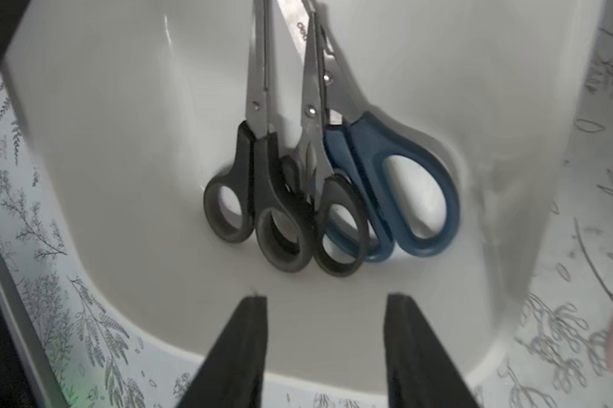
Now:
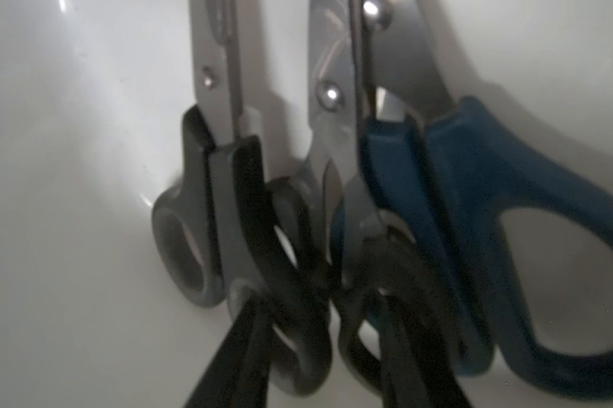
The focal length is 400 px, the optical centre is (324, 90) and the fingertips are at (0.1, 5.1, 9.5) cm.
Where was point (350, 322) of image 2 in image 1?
[320, 229]
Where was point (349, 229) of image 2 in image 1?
[317, 180]
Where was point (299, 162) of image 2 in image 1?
[292, 149]
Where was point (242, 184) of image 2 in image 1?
[270, 156]
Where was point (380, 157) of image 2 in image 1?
[330, 141]
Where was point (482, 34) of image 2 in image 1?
[369, 86]
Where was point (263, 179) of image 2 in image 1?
[278, 155]
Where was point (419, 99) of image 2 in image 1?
[346, 113]
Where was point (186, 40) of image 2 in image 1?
[243, 90]
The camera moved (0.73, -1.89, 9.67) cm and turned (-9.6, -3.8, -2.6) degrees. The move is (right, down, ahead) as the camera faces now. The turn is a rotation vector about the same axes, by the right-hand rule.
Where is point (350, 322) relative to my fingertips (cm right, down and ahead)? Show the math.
Match in image 1: (320, 229)
Lens distortion: small
With the camera's turn undone = (320, 229) rotated by (9.6, 3.8, 2.6) degrees = (342, 158)
Shift in y = 158 - 322 = -164 px
Pixels from centre = 158 - 90 = 68 px
Depth = (focal length × move down - pixels from centre × move ahead) / shift = (400 × (-1.89) - 68 × 9.67) / (-164) = (-756 - 657.56) / (-164) = -1413.56 / (-164) = 8.6 cm
Right of the camera ≈ 0.6 cm
Down from the camera ≈ 4.6 cm
Offset = (right, down, depth) - fingertips = (0.6, 4.6, 8.6) - (0.1, 5.1, 9.5) = (0.5, -0.5, -0.9) cm
Would the fingertips close on that exact spot? yes
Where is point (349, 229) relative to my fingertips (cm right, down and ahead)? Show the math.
Match in image 1: (317, 180)
Lens distortion: small
With the camera's turn undone = (317, 180) rotated by (9.6, 3.8, 2.6) degrees = (341, 112)
Shift in y = 112 - 229 = -117 px
Pixels from centre = 112 - 90 = 22 px
Depth = (focal length × move down - pixels from centre × move ahead) / shift = (400 × (-1.89) - 22 × 9.67) / (-117) = (-756 - 212.74) / (-117) = -968.74 / (-117) = 8.3 cm
Right of the camera ≈ 0.5 cm
Down from the camera ≈ 2.7 cm
Offset = (right, down, depth) - fingertips = (0.5, 2.7, 8.3) - (0.1, 5.1, 9.5) = (0.4, -2.4, -1.2) cm
Would the fingertips close on that exact spot? no
